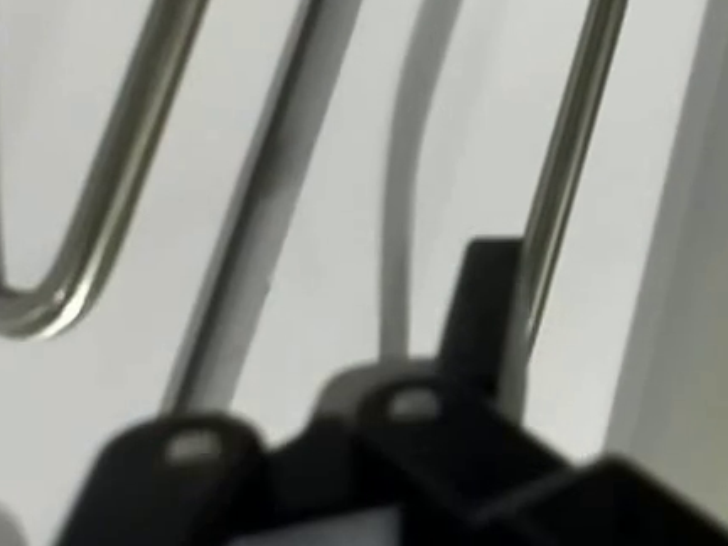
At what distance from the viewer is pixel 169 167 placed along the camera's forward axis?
0.759 feet

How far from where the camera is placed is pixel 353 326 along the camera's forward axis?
0.838ft

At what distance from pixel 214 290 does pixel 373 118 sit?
46 mm

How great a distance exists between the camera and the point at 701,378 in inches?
13.08

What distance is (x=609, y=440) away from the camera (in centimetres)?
31.2

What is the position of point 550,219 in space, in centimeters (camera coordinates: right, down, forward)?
(3.6, -1.0, 23.9)

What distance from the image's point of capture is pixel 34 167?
216 millimetres

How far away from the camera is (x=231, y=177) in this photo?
0.785 feet

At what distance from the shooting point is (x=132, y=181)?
0.635ft

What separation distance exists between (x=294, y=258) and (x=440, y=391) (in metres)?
0.13

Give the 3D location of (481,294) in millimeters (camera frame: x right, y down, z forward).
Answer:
(13, 2, 141)

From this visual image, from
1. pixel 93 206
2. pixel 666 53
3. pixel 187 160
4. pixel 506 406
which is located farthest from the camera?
pixel 666 53

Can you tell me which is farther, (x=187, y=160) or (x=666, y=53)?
(x=666, y=53)

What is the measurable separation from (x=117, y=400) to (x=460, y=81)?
0.312ft

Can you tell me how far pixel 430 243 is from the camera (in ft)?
0.87

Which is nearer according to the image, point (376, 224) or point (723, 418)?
point (376, 224)

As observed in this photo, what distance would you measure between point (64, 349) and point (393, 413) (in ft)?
0.38

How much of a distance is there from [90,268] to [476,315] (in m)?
0.08

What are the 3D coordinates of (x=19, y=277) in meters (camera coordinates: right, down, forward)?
(-0.054, 0.000, 0.217)

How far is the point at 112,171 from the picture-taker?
193 mm

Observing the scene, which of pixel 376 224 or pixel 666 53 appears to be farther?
pixel 666 53

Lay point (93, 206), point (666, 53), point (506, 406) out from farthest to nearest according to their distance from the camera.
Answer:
point (666, 53)
point (93, 206)
point (506, 406)

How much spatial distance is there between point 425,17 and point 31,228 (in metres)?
0.09
